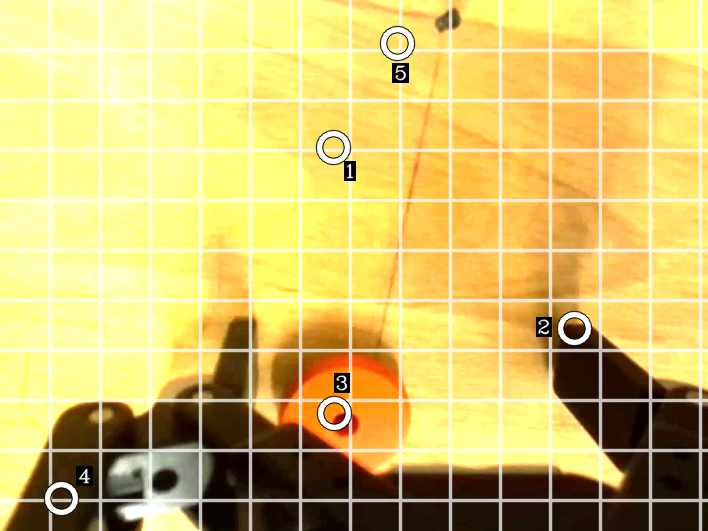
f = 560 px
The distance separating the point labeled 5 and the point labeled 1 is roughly 30 millimetres.
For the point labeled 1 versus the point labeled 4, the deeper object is the point labeled 1.
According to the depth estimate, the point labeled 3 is 150 millimetres from the camera.
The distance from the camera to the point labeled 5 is 141 millimetres.
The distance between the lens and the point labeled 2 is 158 millimetres.
